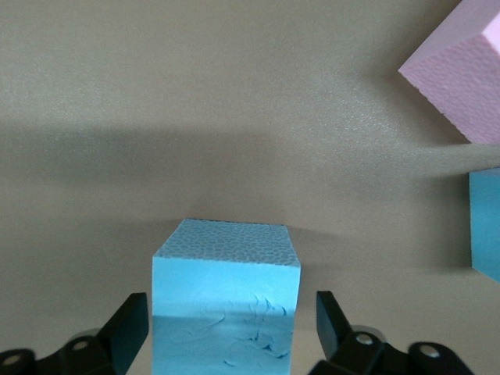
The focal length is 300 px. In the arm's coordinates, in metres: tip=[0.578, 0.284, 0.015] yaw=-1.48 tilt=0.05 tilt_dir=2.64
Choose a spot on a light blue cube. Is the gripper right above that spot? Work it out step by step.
Light blue cube: at (226, 312)
Going straight down, the gripper lands at: (232, 298)
Offset right in the picture ≈ 0.001 m
Offset up in the picture ≈ 0.016 m, ignoring height (the point only appears below the landing spot because of the viewpoint)
Picture right, in the arm's axes = (cos(yaw), sin(yaw)) = (cos(-1.48), sin(-1.48)) = (0.091, -0.996)
Picture up, in the arm's axes = (-sin(yaw), cos(yaw)) = (0.996, 0.091)
Move = offset right × picture right + offset up × picture up = 0.001 × (0.091, -0.996) + 0.016 × (0.996, 0.091) = (0.016, 0.000) m
New position = tip + move = (0.578, 0.284) + (0.016, 0.000) = (0.594, 0.284) m
Length of the move = √(0.016² + 0.000²) = 0.016 m
Lined up (within 0.02 m)? 0.016 < 0.02, so yes
